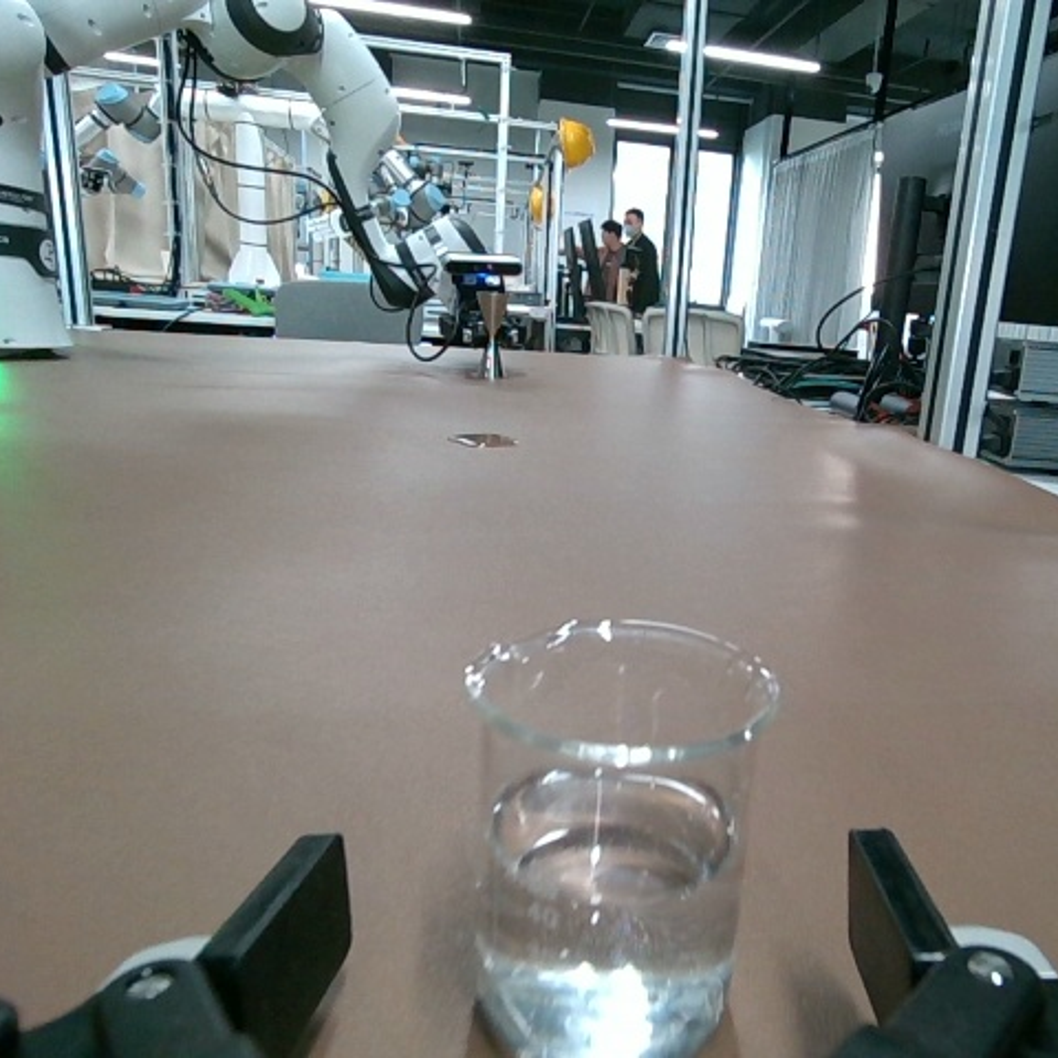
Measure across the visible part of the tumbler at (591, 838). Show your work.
Actual span ≈ 5.8 cm
Opposite edges: (486, 838), (746, 838)
Apparent span = 746 − 486 = 260 px
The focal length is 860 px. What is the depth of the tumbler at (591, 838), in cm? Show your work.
Depth = focal length × actual span ÷ apparent span = 860 × 5.8 ÷ 260 = 19.2 cm
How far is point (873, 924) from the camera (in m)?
0.133
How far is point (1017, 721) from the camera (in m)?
0.266
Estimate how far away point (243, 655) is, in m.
0.272
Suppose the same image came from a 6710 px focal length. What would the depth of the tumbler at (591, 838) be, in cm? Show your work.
Depth = focal length × actual span ÷ apparent span = 6710 × 5.8 ÷ 260 = 149.7 cm
